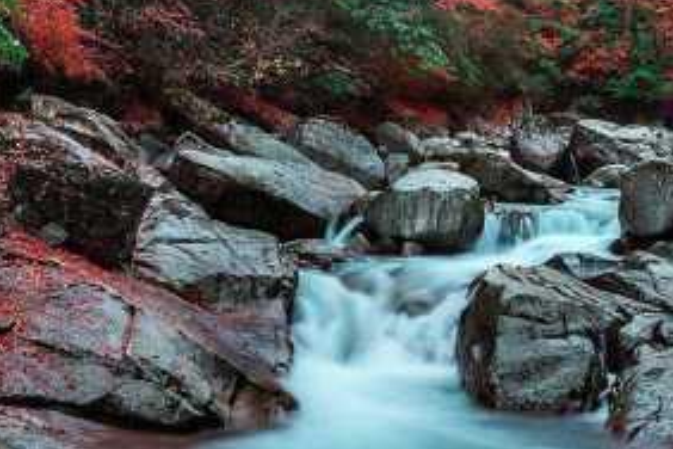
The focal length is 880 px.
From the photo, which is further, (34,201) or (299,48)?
(299,48)

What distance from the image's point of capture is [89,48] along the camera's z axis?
11855 millimetres

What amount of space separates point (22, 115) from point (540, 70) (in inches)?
620

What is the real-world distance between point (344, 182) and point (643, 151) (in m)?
7.57

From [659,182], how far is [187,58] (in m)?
7.57

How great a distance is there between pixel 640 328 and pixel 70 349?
15.4 ft

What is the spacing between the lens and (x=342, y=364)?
8.67 m

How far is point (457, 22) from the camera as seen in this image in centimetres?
1841

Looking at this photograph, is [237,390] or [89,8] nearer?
[237,390]

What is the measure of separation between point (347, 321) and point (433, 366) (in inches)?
42.4

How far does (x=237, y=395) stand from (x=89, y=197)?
2142mm

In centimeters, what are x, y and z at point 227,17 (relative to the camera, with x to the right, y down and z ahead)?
(-186, -356, 1498)

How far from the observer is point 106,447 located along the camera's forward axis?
589 cm

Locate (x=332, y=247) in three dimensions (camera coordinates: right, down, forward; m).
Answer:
(-0.03, 0.26, 10.71)

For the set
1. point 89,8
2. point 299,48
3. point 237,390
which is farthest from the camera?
point 299,48

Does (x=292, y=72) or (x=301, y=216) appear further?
(x=292, y=72)

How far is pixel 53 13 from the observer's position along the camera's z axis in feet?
35.0

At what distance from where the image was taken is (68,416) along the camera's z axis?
19.6 ft

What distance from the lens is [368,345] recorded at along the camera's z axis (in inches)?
354

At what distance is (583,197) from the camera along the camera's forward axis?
45.9 ft

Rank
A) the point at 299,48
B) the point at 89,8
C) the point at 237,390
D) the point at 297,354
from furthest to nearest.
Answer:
the point at 299,48 → the point at 89,8 → the point at 297,354 → the point at 237,390

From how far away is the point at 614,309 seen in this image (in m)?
7.93

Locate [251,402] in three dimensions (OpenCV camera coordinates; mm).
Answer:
(-637, 1350, 6945)
